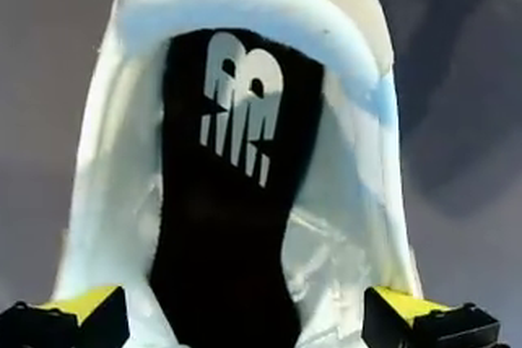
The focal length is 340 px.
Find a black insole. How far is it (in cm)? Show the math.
Position in the image: (225, 189)
Edge pixels: (161, 199), (291, 212)
Span in the image = √((291 - 161)² + (212 - 199)²) = 131 px
Real span ≈ 5.4 cm
Depth = focal length × real span / span in the image = 340 × 5.4 / 131 = 14.0 cm
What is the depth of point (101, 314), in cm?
8.6
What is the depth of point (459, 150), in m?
0.174
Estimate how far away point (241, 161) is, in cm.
13.3
